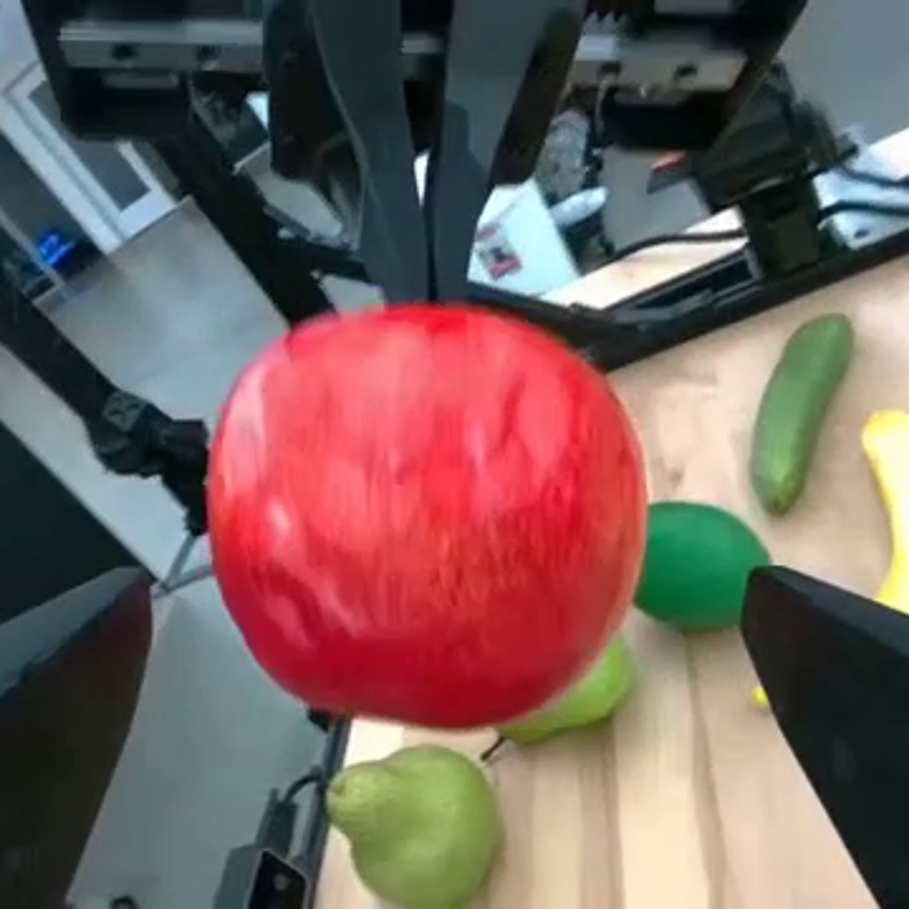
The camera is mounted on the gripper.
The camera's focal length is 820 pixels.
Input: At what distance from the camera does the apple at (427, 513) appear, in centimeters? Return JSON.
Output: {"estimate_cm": 11.5}
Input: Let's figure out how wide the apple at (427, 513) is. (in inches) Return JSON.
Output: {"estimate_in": 2.7}
